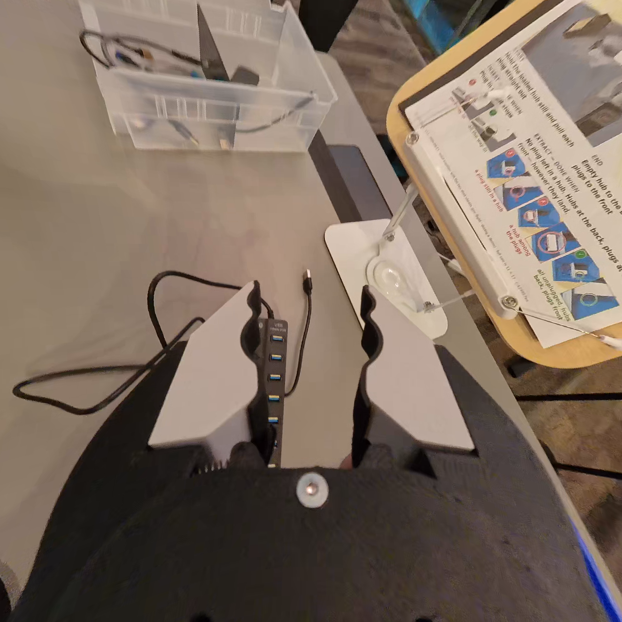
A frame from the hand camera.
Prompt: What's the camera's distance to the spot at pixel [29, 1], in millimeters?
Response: Depth: 377 millimeters.

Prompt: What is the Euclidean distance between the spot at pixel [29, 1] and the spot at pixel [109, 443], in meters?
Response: About 0.676 meters, straight-line.

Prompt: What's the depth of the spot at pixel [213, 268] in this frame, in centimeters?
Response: 33.9 centimeters or so.

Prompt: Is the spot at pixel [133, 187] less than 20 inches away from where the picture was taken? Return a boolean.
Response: True

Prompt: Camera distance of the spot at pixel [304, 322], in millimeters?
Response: 356 millimeters.

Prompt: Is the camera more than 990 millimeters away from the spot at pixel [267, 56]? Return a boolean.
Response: False

